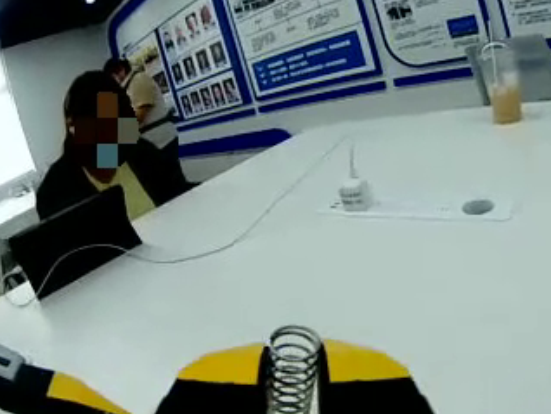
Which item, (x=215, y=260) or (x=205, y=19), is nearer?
(x=215, y=260)

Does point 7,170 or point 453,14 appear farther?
point 7,170

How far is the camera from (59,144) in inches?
162.34

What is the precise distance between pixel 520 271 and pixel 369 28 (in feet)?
7.100

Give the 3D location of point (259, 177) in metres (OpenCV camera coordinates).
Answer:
(-0.038, -0.067, 0.828)

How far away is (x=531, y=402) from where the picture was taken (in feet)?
0.510

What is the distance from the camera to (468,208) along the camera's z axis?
39.9 cm

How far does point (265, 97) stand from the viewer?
291.6cm

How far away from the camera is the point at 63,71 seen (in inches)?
158.28

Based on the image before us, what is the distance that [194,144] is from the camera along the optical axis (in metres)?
3.914

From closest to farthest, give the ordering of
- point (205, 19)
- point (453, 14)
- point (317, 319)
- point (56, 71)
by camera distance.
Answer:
point (317, 319), point (453, 14), point (205, 19), point (56, 71)

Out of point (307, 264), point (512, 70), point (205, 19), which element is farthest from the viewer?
point (205, 19)

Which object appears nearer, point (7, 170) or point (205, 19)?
point (205, 19)

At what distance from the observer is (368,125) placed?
1014 millimetres

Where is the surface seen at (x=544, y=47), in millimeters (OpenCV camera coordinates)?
(1179, -672, 1157)

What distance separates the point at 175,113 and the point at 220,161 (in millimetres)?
800

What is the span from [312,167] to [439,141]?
10.84 inches

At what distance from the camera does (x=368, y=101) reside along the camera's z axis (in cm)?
232.8

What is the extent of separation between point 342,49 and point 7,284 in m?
2.641

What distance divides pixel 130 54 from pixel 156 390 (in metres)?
4.617

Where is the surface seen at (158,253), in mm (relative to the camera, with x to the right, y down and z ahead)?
(-191, 79, 573)

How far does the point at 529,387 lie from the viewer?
6.54 inches

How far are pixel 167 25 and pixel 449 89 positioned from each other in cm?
283.5
